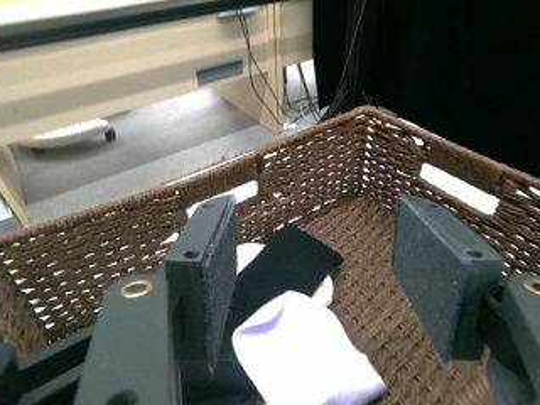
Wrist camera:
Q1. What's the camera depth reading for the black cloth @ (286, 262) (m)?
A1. 0.35 m.

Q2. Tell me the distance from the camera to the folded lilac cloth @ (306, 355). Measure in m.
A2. 0.28 m.

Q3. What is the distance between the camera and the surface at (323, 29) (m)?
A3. 1.50 m.

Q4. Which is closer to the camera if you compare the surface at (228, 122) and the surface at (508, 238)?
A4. The surface at (508, 238).

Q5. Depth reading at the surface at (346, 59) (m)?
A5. 1.51 m.

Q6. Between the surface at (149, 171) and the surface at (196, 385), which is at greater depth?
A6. The surface at (149, 171).

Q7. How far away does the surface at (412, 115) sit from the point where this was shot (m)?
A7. 1.52 m.

